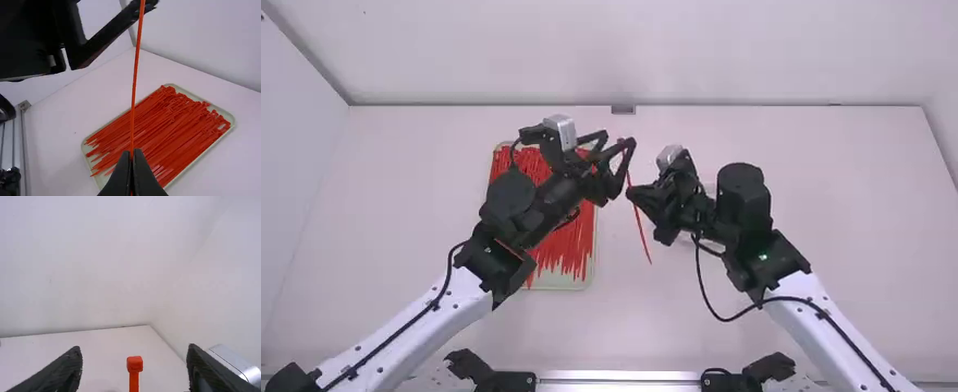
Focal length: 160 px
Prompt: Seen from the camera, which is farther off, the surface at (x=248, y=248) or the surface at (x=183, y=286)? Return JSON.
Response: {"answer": "surface at (x=183, y=286)"}

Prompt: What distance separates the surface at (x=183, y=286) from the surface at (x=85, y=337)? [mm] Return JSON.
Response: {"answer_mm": 600}

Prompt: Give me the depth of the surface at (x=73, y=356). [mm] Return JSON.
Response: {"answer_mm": 82}

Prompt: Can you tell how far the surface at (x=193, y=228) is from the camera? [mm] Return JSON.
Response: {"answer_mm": 743}

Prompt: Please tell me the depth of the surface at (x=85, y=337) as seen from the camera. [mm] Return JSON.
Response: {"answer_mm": 639}

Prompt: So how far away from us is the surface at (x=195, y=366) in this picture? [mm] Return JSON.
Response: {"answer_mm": 82}

